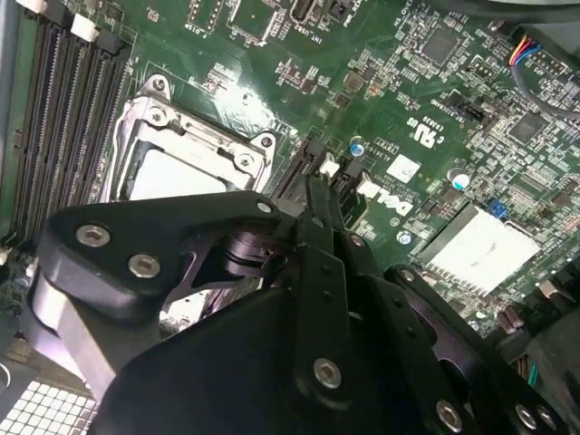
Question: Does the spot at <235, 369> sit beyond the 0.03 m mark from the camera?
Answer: Yes.

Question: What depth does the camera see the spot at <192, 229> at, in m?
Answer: It's roughly 0.092 m from the lens.

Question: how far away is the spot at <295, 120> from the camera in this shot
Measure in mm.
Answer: Roughly 170 mm.

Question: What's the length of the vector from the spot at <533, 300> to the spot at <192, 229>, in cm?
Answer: Best guess: 22.0 cm.

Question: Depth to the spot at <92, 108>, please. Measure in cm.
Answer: Estimated at 17.0 cm.

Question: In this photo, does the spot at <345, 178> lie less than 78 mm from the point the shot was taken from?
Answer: No.

